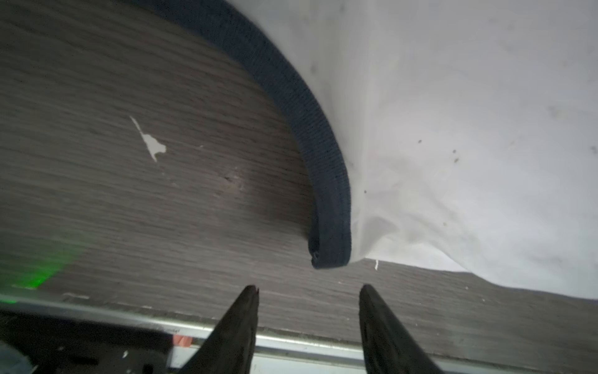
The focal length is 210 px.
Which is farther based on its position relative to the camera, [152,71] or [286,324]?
[286,324]

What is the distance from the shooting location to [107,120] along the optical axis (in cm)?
9.4

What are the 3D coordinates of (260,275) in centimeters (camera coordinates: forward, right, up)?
(13.0, -2.6, -5.4)

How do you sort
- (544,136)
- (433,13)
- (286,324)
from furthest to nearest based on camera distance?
(286,324)
(544,136)
(433,13)

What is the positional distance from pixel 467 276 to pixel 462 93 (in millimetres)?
117

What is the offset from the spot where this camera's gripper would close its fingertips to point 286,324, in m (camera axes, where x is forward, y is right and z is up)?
(0.050, -0.010, -0.042)

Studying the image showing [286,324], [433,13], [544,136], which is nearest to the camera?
[433,13]

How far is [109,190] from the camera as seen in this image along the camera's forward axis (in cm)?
10.4

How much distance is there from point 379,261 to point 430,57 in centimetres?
10.9

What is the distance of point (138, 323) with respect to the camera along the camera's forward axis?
13.0 centimetres

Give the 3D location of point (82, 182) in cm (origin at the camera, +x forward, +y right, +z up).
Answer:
(10.1, -10.6, 0.0)

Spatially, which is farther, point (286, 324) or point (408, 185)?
point (286, 324)

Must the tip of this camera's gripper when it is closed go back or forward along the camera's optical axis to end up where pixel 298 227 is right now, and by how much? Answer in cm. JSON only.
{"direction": "forward", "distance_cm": 2.7}

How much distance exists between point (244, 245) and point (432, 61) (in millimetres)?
129

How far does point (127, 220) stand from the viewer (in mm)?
110

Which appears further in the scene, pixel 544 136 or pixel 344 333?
pixel 344 333

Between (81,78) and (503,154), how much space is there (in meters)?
0.203

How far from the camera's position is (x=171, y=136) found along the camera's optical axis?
98 mm

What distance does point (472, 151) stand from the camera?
0.109 m

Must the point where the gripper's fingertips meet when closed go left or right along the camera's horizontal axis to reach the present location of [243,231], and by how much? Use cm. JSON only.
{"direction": "left", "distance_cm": 3.3}

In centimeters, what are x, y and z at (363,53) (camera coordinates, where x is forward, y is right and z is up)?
(9.1, 2.7, 5.2)

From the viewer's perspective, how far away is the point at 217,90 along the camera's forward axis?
9.4cm

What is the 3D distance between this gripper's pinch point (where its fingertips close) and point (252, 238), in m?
0.043

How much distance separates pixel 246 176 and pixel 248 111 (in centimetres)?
3.0

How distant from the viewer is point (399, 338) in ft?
0.211

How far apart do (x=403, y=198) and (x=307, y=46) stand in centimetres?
8.7

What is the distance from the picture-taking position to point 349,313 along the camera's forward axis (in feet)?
0.485
